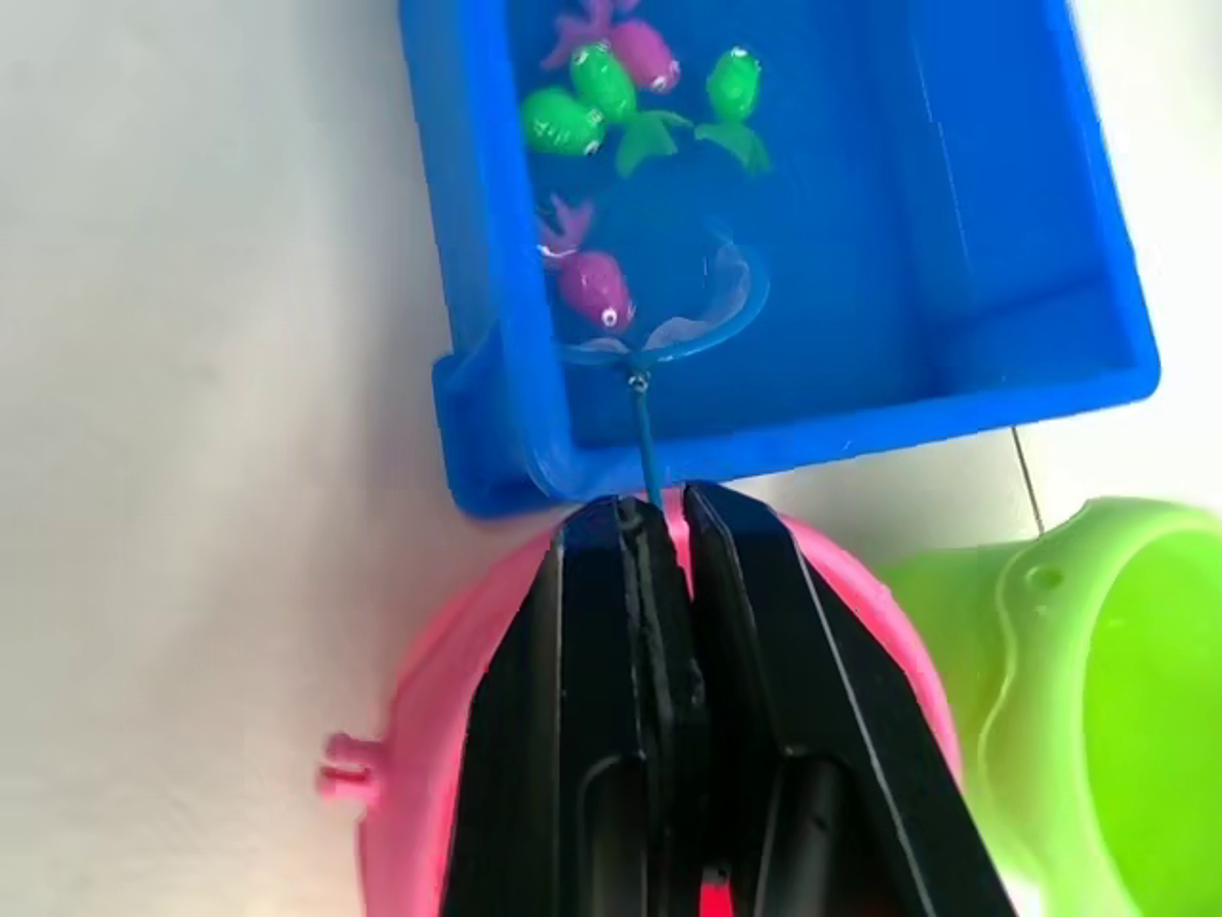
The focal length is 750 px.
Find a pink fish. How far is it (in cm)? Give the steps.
Position in the image: (592, 277)
Endpoints: (552, 200), (614, 333)
Span in pixels = sqrt((614 - 552)^2 + (333 - 200)^2) = 147 px
Actual span: about 4.3 cm
Depth = focal length * actual span / span in pixels = 750 * 4.3 / 147 = 21.9 cm
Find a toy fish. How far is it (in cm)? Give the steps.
Position in the image: (562, 125)
Endpoints: (562, 90), (562, 153)
Span in pixels = 153 - 90 = 63 px
Actual span: about 1.8 cm
Depth = focal length * actual span / span in pixels = 750 * 1.8 / 63 = 21.4 cm
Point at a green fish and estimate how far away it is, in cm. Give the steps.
Position in the image: (732, 85)
Endpoints: (723, 55), (733, 156)
Span in pixels = sqrt((733 - 723)^2 + (156 - 55)^2) = 101 px
Actual span: about 3.1 cm
Depth = focal length * actual span / span in pixels = 750 * 3.1 / 101 = 23.0 cm
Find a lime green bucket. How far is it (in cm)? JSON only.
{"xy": [1075, 640], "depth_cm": 16.2}
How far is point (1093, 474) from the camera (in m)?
0.294
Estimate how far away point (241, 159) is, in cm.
19.1
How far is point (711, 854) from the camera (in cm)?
6.3
